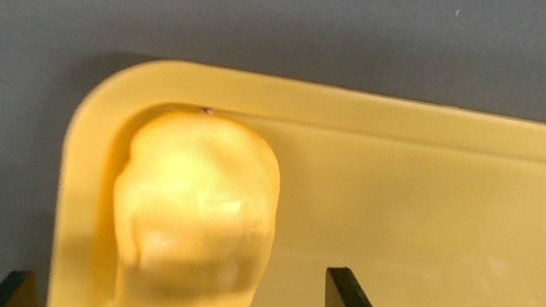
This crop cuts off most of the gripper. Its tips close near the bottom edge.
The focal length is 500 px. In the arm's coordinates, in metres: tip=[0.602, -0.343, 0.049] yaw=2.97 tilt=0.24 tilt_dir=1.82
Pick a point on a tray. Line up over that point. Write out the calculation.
Tray: pixel (471, 221)
Going straight down, the gripper lands at: (183, 301)
Gap right in the picture ≈ 0.132 m
Gap up in the picture ≈ -0.006 m (measured in the arm's xy plane; from this camera angle, the point appears above the landing spot)
Picture right, in the arm's axes = (cos(yaw), sin(yaw)) = (cos(2.97), sin(2.97)) = (-0.985, 0.171)
Picture up, in the arm's axes = (-sin(yaw), cos(yaw)) = (-0.171, -0.985)
Move = gap right · picture right + gap up · picture up = 0.132 · (-0.985, 0.171) + (-0.006) · (-0.171, -0.985) = (-0.129, 0.028) m
Target = tip + move = (0.602, -0.343) + (-0.129, 0.028) = (0.473, -0.315) m
Distance to move = √((-0.129)² + 0.028²) = 0.132 m
Lined up to begin with (within 0.02 m)? 0.132 ≥ 0.02, so no
